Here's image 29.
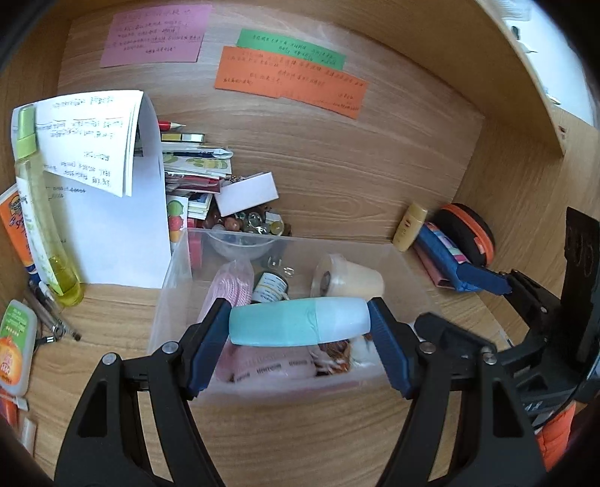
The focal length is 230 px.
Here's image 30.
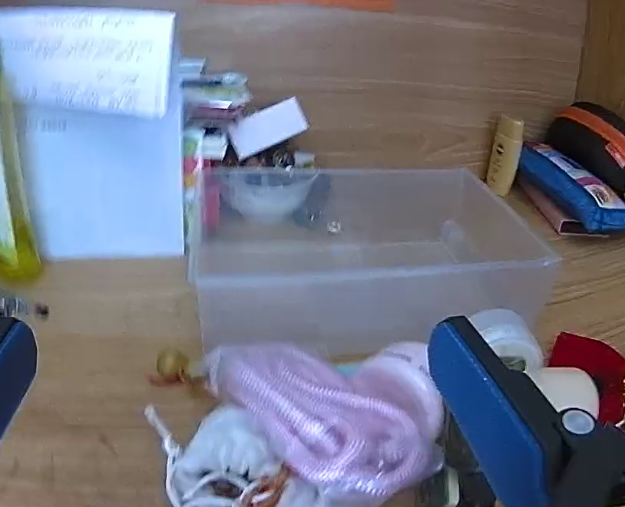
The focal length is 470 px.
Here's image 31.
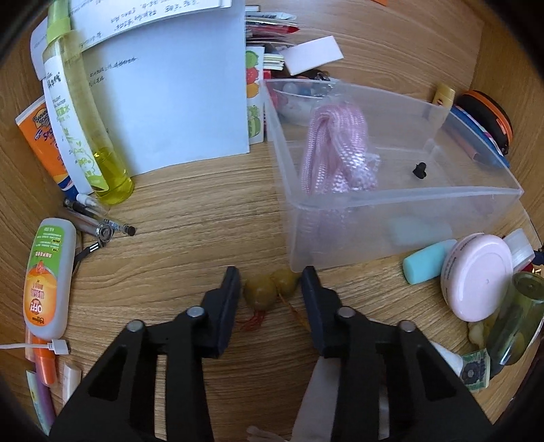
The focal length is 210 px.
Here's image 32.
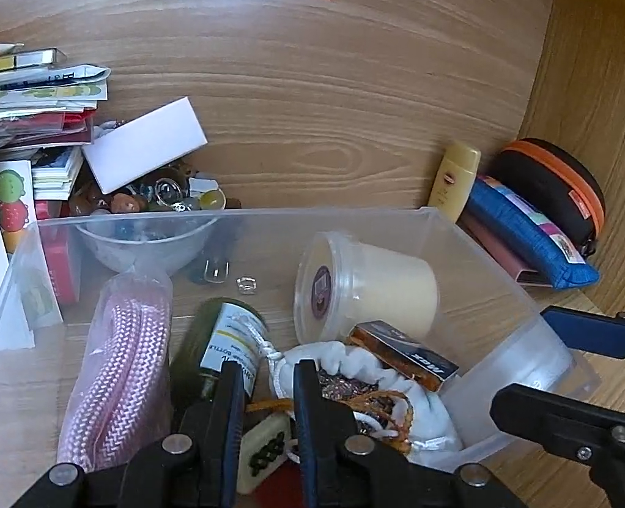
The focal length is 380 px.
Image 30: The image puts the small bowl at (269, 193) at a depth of 40.8 cm.
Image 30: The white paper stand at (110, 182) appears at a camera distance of 35.0 cm.
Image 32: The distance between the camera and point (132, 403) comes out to 10.0 cm.
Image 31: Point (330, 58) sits 17.6 cm from the camera.
